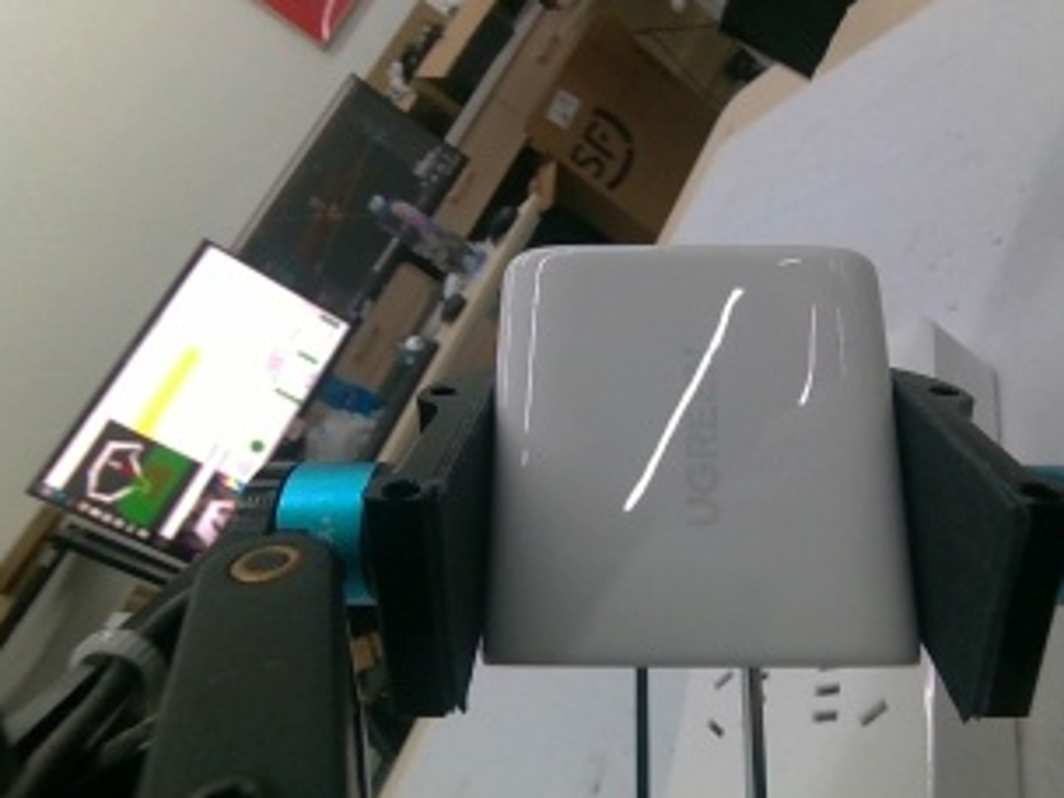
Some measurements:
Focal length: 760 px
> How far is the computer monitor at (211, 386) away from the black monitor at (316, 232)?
434 mm
